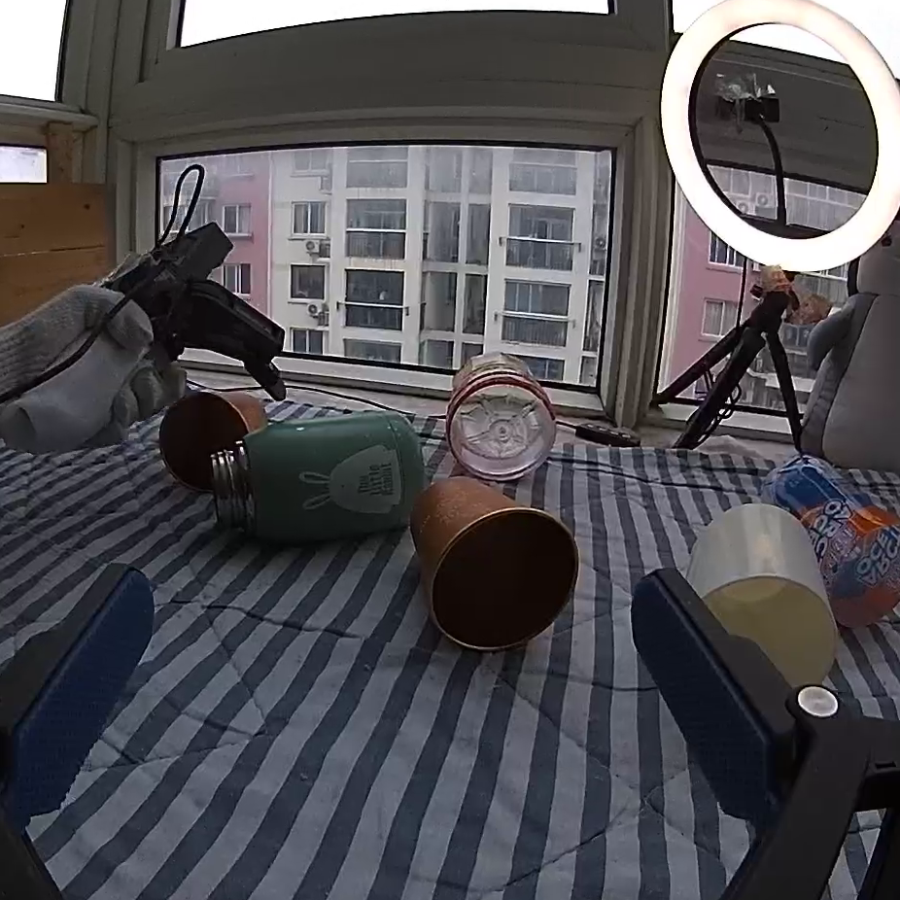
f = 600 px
[request] Quick one: tapping the mint-green flask to move it farther from the cream-white cup near (x=756, y=577). left or right side, as seen in the image?
[reply] right
[request] Seen from the camera, does reaching the mint-green flask from its left put the hand between the brown patterned paper cup near (x=205, y=424) and the mint-green flask?
[reply] yes
[request] Measuring horizontal pixel position from the image's left edge, is the brown patterned paper cup near (x=205, y=424) nearer to that edge than the cream-white cup near (x=756, y=577)?
[reply] yes
